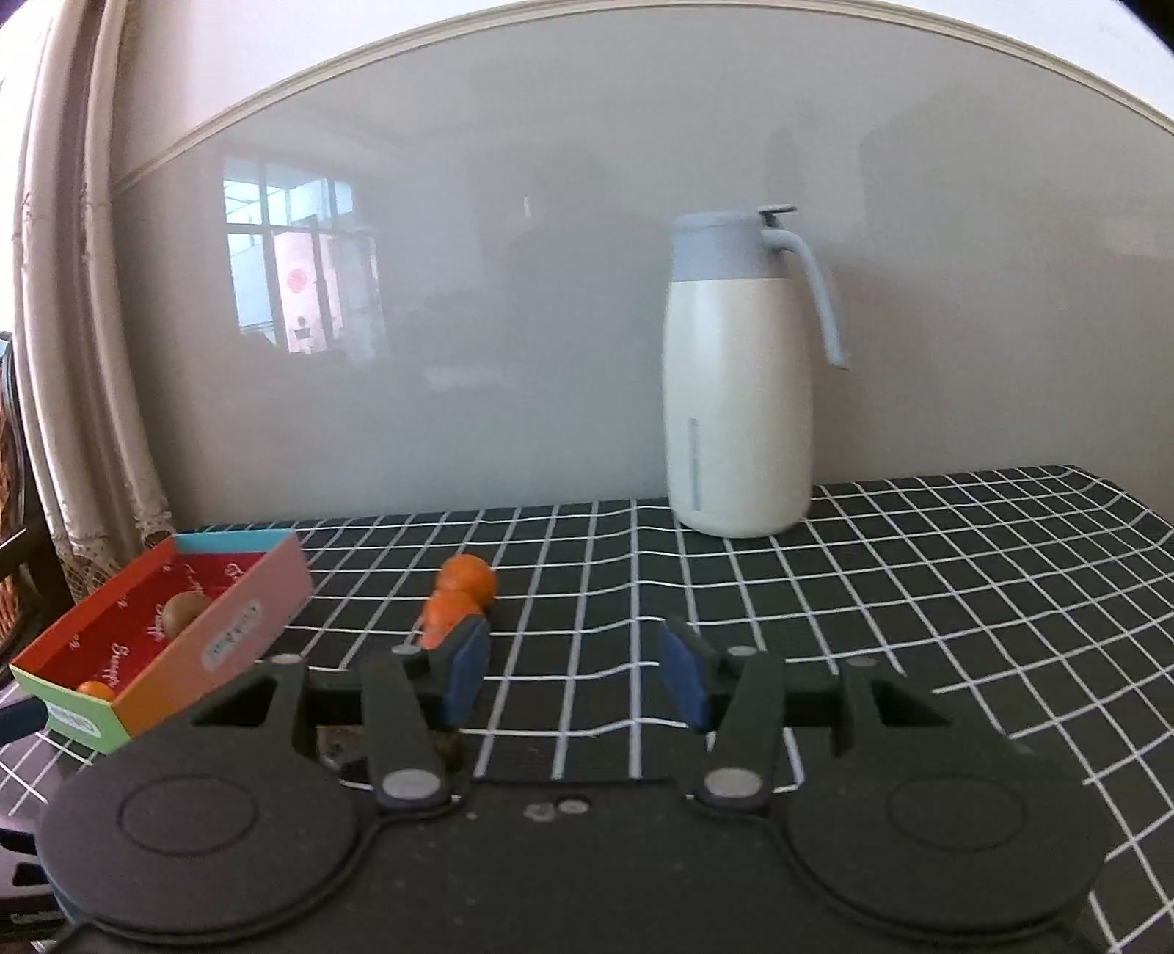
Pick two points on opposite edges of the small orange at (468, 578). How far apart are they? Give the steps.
Physical size ~ 4.2 cm
Edge pixels: (441, 567), (496, 589)
Size in pixels = sqrt((496 - 441)**2 + (589 - 567)**2) = 59 px
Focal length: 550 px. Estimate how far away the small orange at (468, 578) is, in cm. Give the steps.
Distance = focal length * physical size / size in pixels = 550 * 4.2 / 59 = 39.2 cm
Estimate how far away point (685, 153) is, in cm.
45.6
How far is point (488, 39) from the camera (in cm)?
42.8
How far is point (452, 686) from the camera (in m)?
0.093
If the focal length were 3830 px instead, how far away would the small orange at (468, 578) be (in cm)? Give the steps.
Distance = focal length * physical size / size in pixels = 3830 * 4.2 / 59 = 272.6 cm
